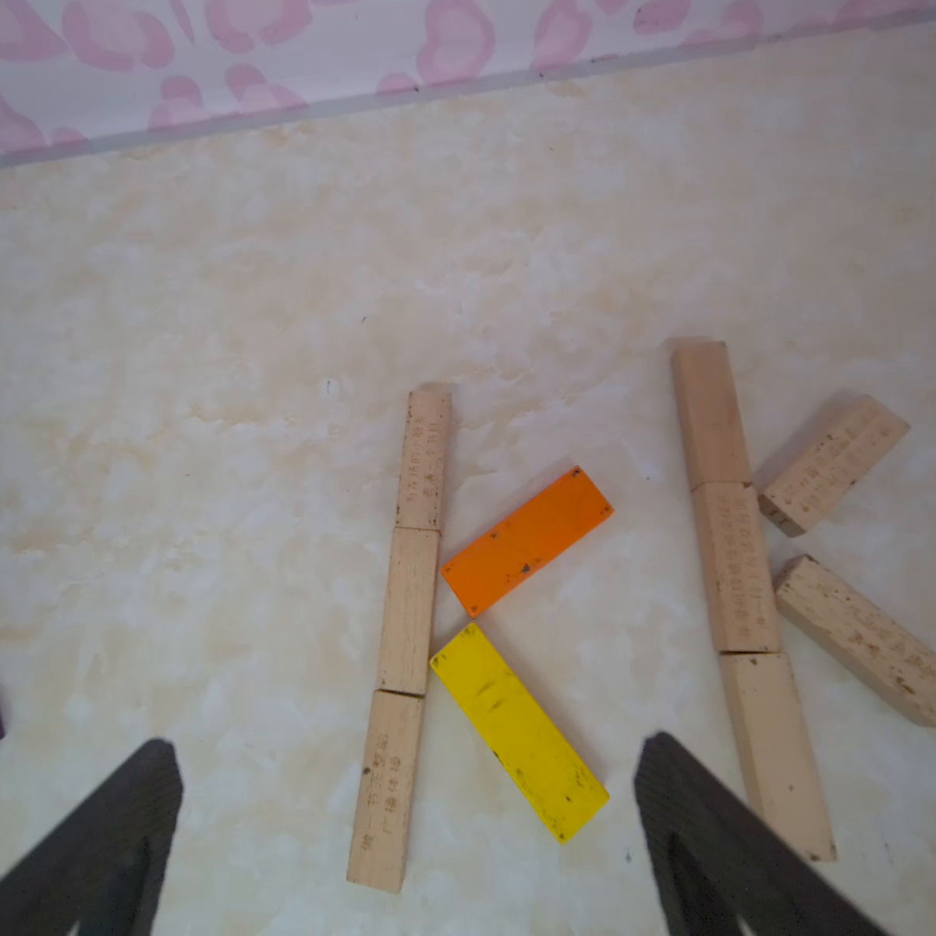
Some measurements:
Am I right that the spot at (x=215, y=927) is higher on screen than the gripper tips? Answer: No
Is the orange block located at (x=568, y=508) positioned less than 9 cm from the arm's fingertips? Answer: No
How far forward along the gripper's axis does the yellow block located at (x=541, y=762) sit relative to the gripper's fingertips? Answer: 9.5 cm
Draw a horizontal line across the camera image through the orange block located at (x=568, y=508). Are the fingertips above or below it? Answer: Below
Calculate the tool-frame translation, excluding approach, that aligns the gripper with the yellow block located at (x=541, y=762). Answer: Right: 6.4 cm and down: 12.9 cm
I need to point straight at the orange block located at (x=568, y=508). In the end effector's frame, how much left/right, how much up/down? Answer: Right: 8.6 cm and down: 5.0 cm
